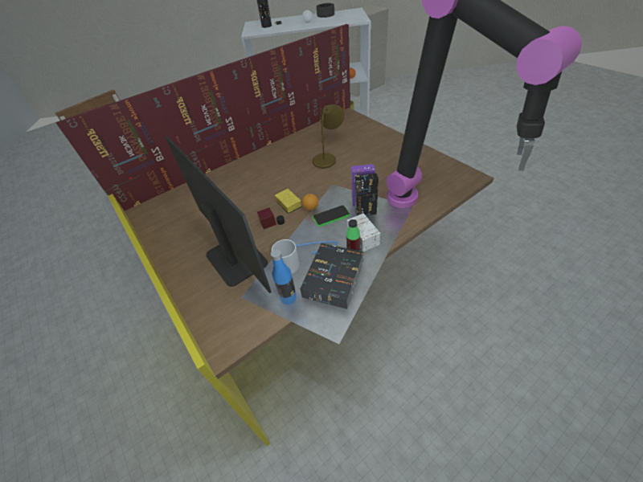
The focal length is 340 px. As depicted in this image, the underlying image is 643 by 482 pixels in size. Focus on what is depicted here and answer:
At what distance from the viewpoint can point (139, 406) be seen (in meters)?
1.739

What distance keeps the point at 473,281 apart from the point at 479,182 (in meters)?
0.833

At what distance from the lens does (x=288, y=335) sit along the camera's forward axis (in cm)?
194.2

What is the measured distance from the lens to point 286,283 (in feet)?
3.443

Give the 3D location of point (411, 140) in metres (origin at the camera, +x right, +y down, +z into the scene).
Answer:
(0.319, -0.353, 1.184)

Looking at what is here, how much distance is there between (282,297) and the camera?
1.104m

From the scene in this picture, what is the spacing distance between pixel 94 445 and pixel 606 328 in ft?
8.845

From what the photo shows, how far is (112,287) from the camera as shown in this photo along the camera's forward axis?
7.518 ft

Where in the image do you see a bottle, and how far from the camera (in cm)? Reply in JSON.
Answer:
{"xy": [353, 235], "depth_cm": 116.7}

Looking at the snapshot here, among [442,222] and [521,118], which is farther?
[442,222]

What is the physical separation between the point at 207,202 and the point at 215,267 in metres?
0.281

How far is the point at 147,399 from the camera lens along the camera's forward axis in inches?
69.32

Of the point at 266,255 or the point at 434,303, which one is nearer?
the point at 266,255

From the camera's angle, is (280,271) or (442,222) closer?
(280,271)

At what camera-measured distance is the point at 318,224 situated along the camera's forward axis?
1.366 meters

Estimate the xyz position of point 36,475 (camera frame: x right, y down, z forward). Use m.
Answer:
(-1.330, 1.094, 1.568)

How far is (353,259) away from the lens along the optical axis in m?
1.167

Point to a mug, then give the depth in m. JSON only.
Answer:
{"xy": [286, 251], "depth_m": 1.246}

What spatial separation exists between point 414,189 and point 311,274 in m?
0.612

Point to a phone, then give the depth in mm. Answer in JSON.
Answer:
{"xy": [331, 215], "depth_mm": 1396}
